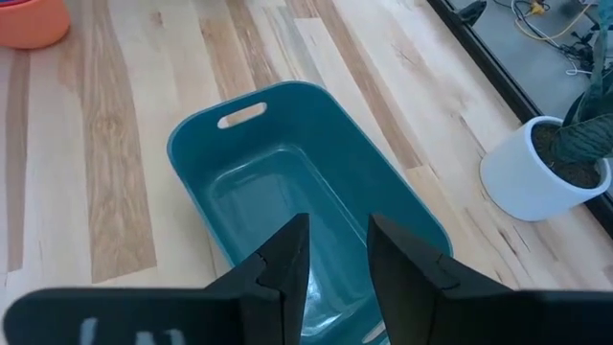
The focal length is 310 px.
Q: Tell me the distance from the viewpoint to point (406, 272). No need to be exact. Reply in plain English.
A: Estimated at 72 mm.
Q: What's the z-distance of point (317, 230) from the camera? No need to be exact. Reply in plain English.
A: Approximately 297 mm.
Q: Any idea how far point (579, 37) is from point (60, 73)? No need to be exact. Reply in plain English.
A: Estimated: 3700 mm.
Q: Estimate the camera's range to point (579, 37). No need to be exact. Reply in plain English.
A: That's 2701 mm.
Q: Please tell me whether point (291, 311) or point (286, 76) is farther from the camera. Reply in plain English.
A: Point (286, 76), I'd say.
Q: Could you check which is nearer to the camera, point (60, 73) or point (466, 328)? Reply in plain English.
A: Looks like point (466, 328).
